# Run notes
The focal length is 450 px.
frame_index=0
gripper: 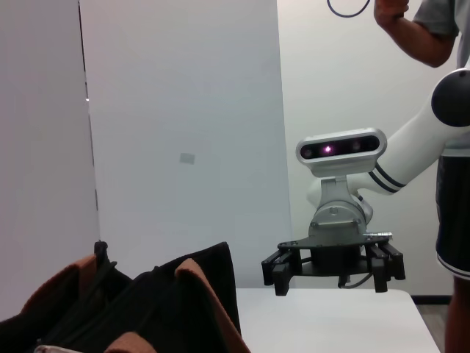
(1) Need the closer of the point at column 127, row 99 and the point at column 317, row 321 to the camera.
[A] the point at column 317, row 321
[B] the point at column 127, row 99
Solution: A
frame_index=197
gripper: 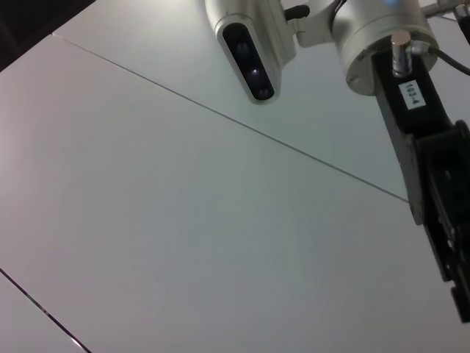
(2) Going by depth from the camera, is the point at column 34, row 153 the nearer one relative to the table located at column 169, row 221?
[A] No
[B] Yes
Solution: A
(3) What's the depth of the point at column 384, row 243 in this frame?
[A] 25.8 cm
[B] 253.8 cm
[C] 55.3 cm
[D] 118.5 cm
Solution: C
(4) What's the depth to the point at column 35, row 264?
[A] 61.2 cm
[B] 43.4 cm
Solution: A
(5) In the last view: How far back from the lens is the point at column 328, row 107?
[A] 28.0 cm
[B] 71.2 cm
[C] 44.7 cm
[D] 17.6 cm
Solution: B
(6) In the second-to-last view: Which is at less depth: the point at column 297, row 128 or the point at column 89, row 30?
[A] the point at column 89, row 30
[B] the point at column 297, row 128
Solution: A
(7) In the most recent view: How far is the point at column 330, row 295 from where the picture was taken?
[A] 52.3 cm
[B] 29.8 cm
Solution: A
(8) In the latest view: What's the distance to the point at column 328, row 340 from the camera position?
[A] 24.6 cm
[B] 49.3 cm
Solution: B
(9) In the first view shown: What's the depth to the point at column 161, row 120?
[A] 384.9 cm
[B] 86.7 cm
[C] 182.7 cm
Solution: B
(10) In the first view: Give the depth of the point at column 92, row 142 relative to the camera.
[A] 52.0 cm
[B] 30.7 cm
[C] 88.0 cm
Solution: C
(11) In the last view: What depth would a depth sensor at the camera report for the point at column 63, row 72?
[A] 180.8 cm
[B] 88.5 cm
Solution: B
